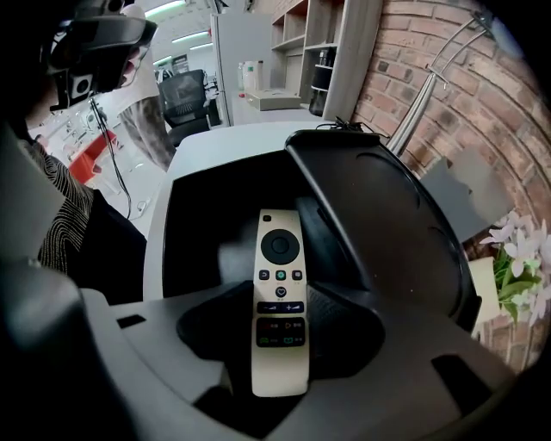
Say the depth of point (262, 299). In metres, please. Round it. 0.10 m
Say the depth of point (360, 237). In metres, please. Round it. 0.08 m
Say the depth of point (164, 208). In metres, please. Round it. 0.17 m
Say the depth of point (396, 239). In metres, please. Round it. 0.08 m
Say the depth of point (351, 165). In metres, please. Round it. 0.11 m
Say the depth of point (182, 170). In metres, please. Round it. 0.21 m
